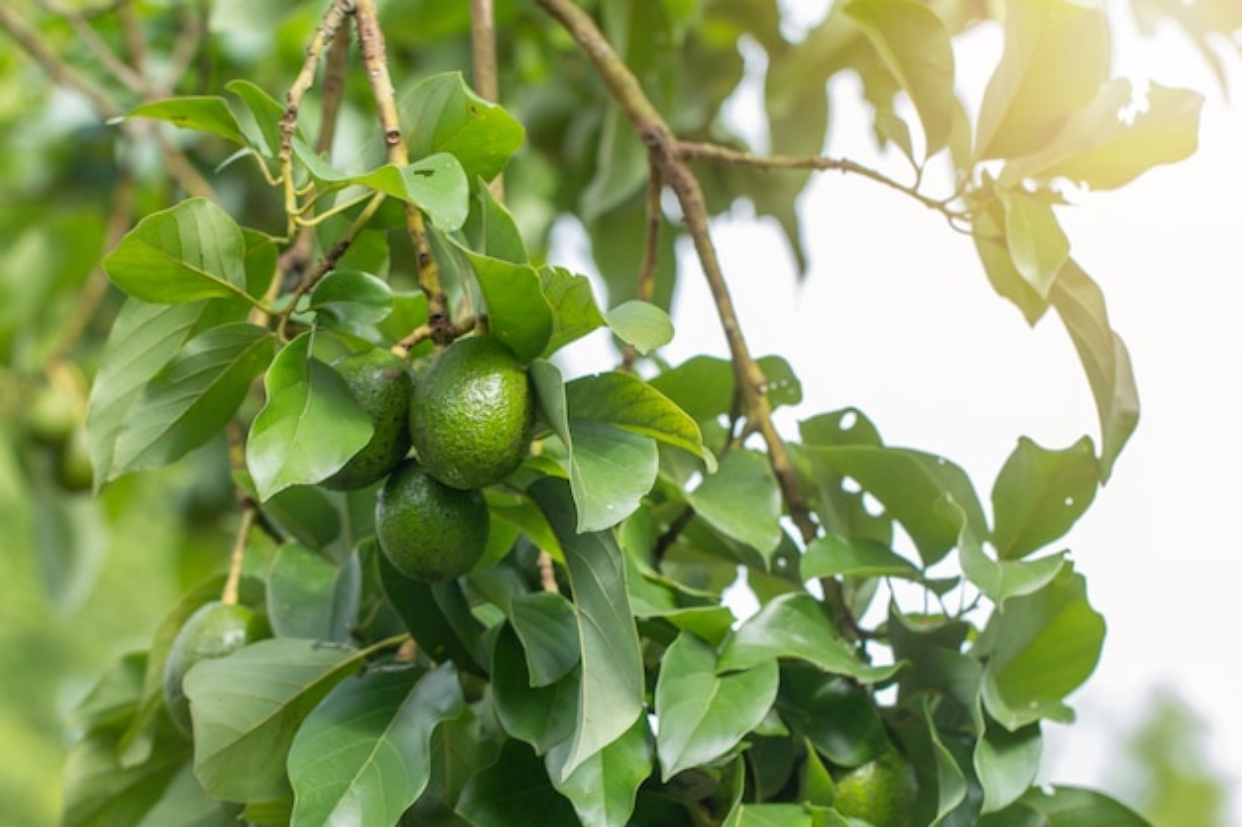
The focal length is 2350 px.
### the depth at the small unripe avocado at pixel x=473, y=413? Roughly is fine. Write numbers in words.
Four feet

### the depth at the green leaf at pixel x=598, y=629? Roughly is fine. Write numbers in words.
Four feet

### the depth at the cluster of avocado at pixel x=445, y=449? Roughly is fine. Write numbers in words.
Four feet

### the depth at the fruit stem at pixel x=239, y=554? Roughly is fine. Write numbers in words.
Five feet

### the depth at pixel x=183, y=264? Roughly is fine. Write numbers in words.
Four feet

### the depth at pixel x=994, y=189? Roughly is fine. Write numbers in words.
Five feet

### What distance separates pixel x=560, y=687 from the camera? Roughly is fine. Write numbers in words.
Four feet

